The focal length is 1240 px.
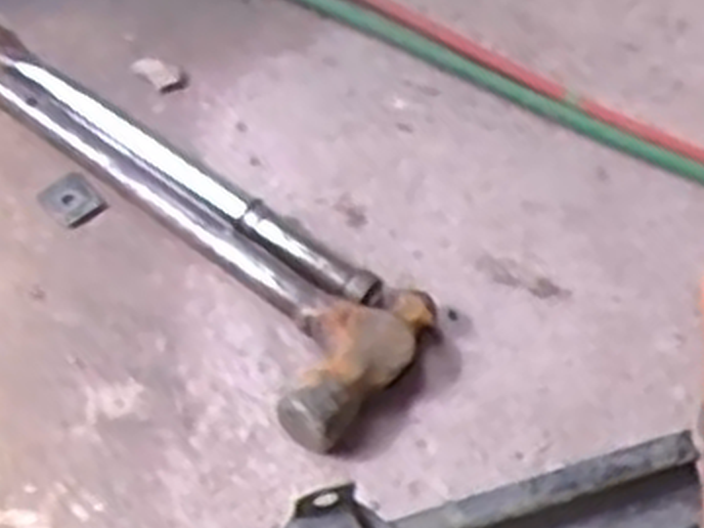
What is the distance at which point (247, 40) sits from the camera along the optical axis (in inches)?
35.46

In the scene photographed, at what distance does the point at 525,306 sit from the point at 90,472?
0.940 ft

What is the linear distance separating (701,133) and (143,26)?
0.410 metres

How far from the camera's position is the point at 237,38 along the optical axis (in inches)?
35.53

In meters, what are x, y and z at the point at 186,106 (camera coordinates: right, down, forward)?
(-0.115, -0.109, 0.875)

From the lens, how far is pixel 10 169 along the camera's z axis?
820mm

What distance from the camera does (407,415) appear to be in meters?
0.732

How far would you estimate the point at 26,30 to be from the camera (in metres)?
0.900

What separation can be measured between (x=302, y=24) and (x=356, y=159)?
0.130m

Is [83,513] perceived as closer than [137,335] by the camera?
Yes

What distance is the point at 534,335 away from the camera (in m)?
0.773

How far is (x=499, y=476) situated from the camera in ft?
2.364

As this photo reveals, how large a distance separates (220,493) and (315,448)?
0.198ft

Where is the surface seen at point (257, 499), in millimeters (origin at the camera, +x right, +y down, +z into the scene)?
(-54, 134, 699)

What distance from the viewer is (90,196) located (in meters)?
0.806

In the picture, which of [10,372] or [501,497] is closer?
[501,497]

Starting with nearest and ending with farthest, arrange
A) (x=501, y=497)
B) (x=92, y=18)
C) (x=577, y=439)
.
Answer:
(x=501, y=497) → (x=577, y=439) → (x=92, y=18)

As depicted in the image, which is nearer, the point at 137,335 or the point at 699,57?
the point at 137,335

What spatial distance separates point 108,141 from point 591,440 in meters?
0.366

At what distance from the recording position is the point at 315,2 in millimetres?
940

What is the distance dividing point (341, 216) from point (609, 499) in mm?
258

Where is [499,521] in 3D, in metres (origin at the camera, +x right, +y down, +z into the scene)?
(0.082, 0.143, 0.679)

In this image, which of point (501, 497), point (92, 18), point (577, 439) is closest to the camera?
point (501, 497)
